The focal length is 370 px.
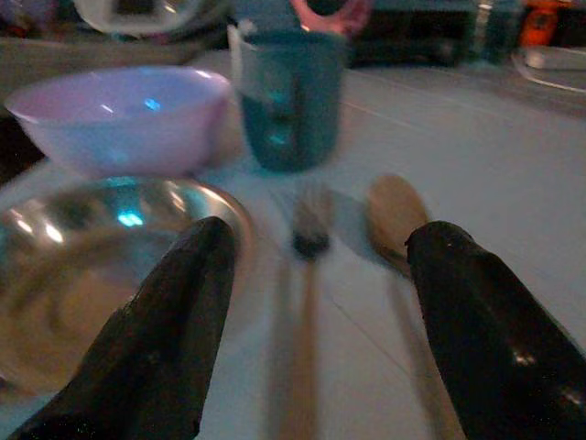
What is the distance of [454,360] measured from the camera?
0.075m

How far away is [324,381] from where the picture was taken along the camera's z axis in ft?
0.425

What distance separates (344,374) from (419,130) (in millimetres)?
259

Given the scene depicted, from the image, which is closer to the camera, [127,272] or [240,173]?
[127,272]

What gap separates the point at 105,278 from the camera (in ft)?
0.583

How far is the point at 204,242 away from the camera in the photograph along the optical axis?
0.271 ft

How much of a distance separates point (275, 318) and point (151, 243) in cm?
8.6

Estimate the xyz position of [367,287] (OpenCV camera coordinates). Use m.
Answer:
(0.033, 0.033, 0.168)

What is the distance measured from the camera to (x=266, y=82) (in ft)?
0.735

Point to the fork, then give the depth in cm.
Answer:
[307, 274], 17.5 cm

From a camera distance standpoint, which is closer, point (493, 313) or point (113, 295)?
point (493, 313)

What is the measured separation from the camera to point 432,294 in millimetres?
85

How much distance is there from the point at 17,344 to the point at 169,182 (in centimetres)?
9.9

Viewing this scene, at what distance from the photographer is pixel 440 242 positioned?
86mm

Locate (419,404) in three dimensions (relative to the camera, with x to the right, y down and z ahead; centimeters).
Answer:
(4.1, 6.2, 12.2)

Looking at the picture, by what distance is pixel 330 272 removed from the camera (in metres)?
0.176

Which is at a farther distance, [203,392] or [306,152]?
[306,152]

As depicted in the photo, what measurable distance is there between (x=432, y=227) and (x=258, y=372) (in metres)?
0.081
